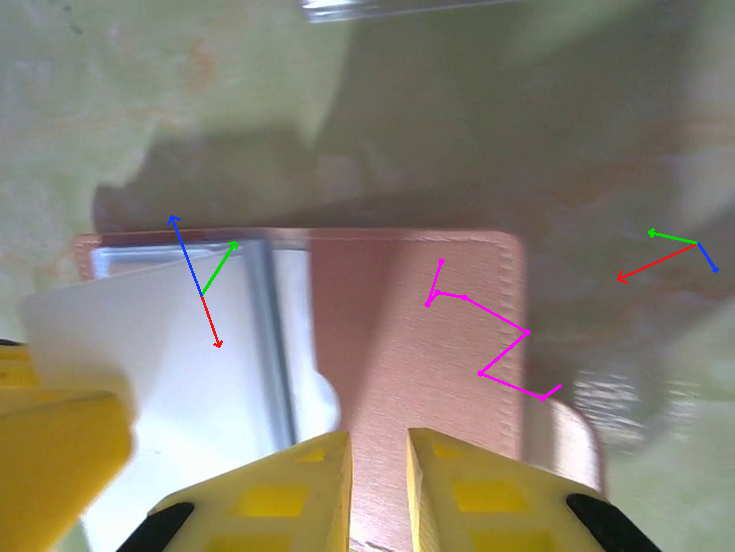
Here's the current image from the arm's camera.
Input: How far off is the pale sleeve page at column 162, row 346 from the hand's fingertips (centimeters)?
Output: 6.4cm
